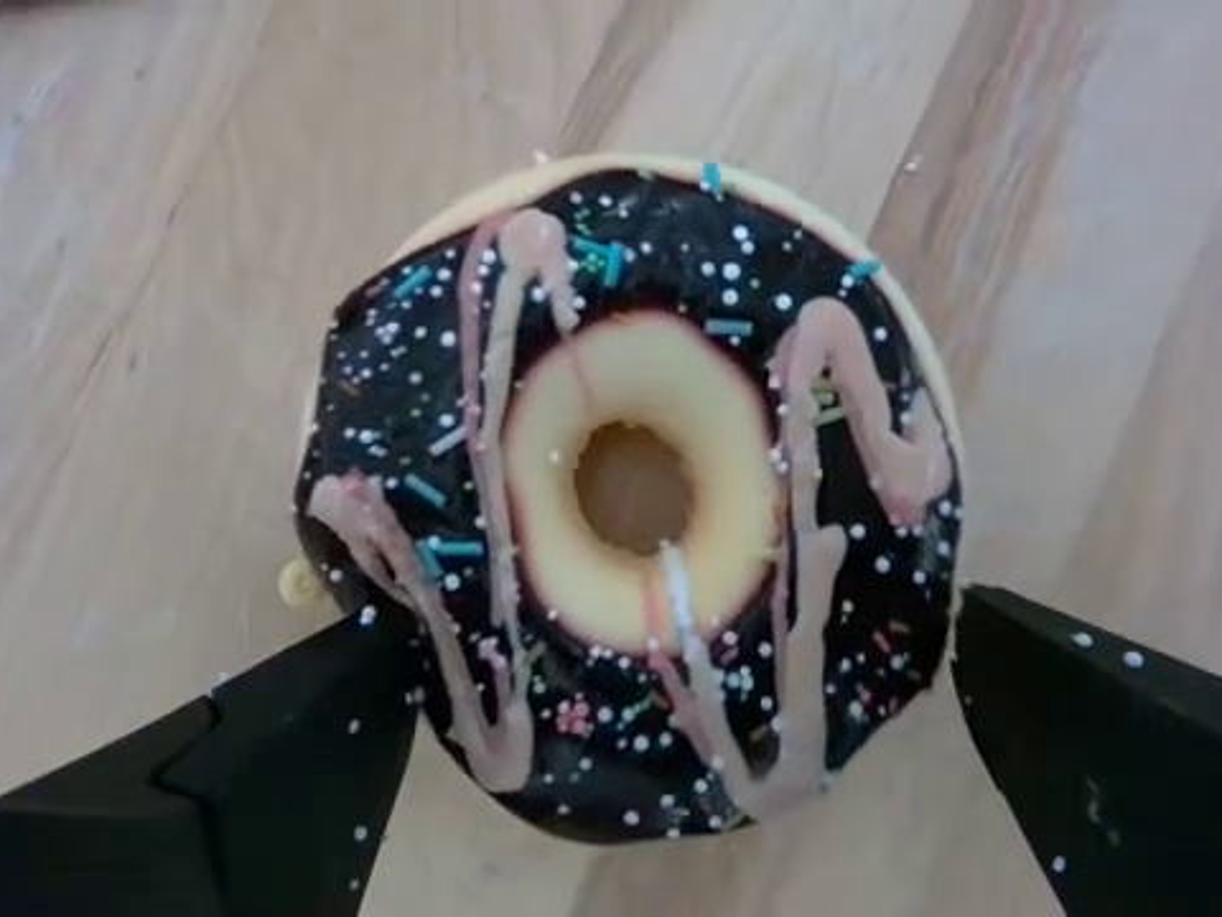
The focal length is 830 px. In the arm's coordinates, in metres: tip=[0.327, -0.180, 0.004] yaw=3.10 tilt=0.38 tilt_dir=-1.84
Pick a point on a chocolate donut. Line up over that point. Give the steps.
Chocolate donut: at (632, 497)
Where the gripper would land: (681, 611)
Error right in the image ~ -0.008 m
Error up in the image ~ 0.016 m
Image right, in the arm's axes = (cos(yaw), sin(yaw)) = (cos(3.10), sin(3.10)) = (-0.999, 0.042)
Image up, in the arm's axes = (-sin(yaw), cos(yaw)) = (-0.042, -0.999)
Move = error right * image right + error up * image up = -0.008 * (-0.999, 0.042) + 0.016 * (-0.042, -0.999) = (0.007, -0.016) m
Target = tip + move = (0.327, -0.180) + (0.007, -0.016) = (0.334, -0.196) m
Distance to move = sqrt(0.007**2 + (-0.016)**2) = 0.017 m
Lined up before moving (within 0.02 m)? 0.017 < 0.02, so yes
